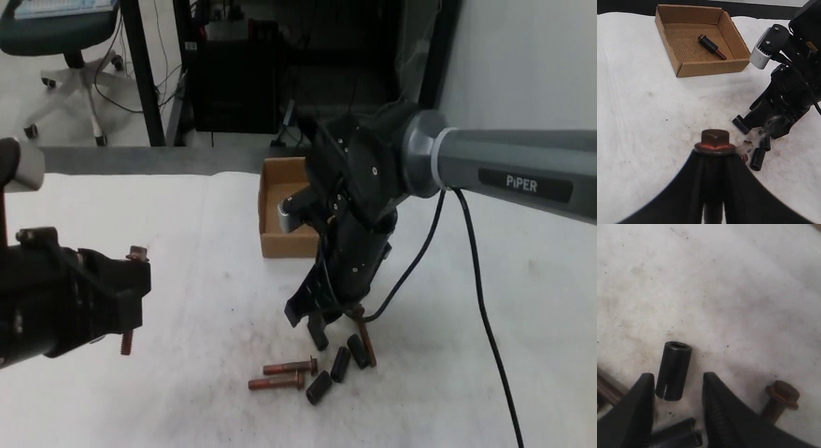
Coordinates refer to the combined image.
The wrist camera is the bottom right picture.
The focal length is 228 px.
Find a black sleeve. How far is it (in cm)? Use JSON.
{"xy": [674, 364], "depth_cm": 14.0}
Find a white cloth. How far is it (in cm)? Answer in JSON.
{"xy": [739, 294], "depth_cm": 14.6}
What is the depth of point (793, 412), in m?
0.152
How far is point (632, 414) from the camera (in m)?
0.078
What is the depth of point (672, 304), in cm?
15.1
